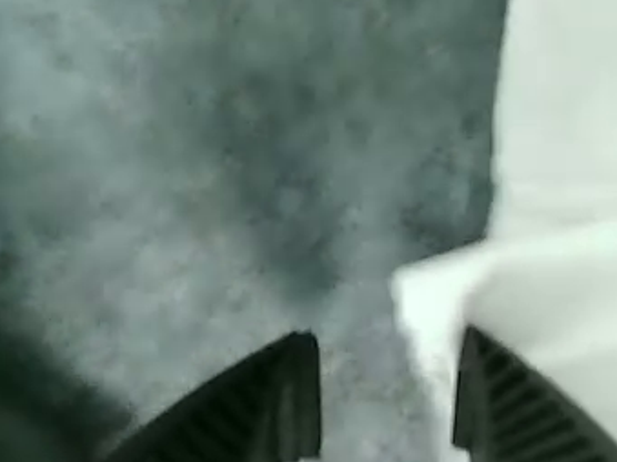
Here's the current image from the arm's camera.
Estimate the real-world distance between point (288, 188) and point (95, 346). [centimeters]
4.8 centimeters.
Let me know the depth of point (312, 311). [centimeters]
15.3 centimeters.
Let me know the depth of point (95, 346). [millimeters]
157 millimeters.
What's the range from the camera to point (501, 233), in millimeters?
149 millimeters.
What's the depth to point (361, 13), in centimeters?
13.1 centimeters.
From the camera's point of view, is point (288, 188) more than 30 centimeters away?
No.
